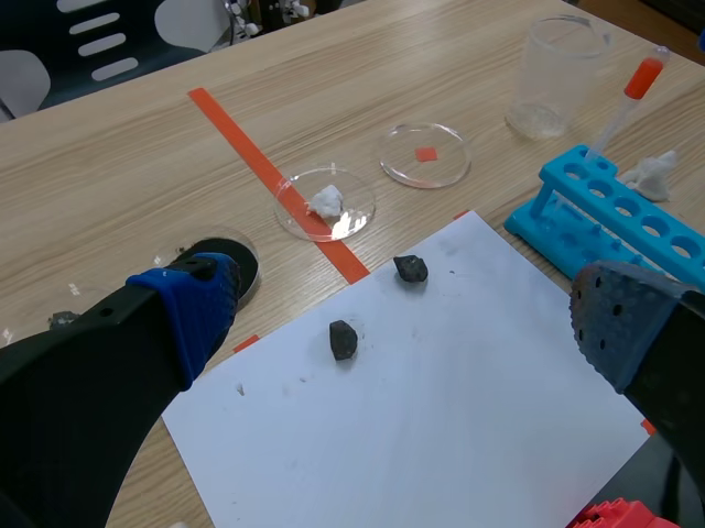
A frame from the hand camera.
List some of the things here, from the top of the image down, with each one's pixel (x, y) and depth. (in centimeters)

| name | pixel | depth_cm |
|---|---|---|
| dark green chair | [38, 28] | 83.6 |
| clear plastic beaker | [563, 56] | 38.2 |
| red plastic part | [650, 68] | 24.3 |
| clear petri dish | [400, 150] | 43.8 |
| white cotton ball | [649, 177] | 38.7 |
| clear petri dish | [293, 196] | 39.8 |
| white cotton ball | [328, 202] | 37.8 |
| blue test tube rack | [581, 215] | 37.4 |
| clear petri dish | [218, 239] | 36.5 |
| black rock | [413, 268] | 33.6 |
| clear petri dish | [58, 307] | 32.9 |
| black rock | [58, 319] | 29.5 |
| black rock | [344, 339] | 29.9 |
| white paper sheet | [467, 398] | 29.5 |

